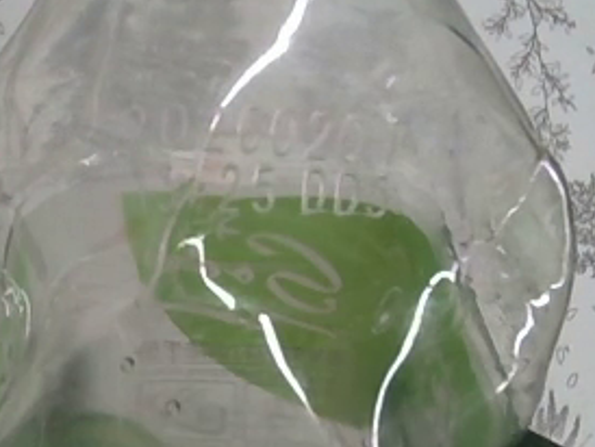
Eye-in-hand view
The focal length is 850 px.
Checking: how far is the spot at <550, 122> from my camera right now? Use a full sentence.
Looking through the camera, the spot at <550, 122> is about 0.342 meters away.

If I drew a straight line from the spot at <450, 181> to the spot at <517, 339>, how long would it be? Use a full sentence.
The distance separating the spot at <450, 181> and the spot at <517, 339> is roughly 0.067 meters.

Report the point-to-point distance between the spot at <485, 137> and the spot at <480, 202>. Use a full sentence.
The direct distance between the spot at <485, 137> and the spot at <480, 202> works out to 0.027 meters.

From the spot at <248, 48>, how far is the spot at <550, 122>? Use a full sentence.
The real-world distance between the spot at <248, 48> and the spot at <550, 122> is approximately 0.122 meters.

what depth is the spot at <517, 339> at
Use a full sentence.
Along the camera's viewing axis, the spot at <517, 339> is 0.338 meters out.

